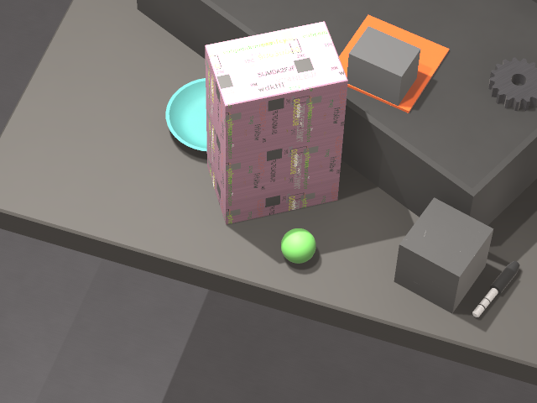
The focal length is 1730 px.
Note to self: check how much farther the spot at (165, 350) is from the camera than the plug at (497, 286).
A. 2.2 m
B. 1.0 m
B. 1.0 m
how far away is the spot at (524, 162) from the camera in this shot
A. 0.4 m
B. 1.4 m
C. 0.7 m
B. 1.4 m
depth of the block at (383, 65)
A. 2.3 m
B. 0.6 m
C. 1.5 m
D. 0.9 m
C. 1.5 m
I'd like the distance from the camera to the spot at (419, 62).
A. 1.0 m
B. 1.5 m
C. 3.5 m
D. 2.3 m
B. 1.5 m
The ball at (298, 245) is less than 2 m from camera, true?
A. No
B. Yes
B. Yes
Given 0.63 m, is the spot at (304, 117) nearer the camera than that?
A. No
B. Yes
A. No
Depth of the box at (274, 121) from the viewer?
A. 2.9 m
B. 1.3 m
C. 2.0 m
B. 1.3 m
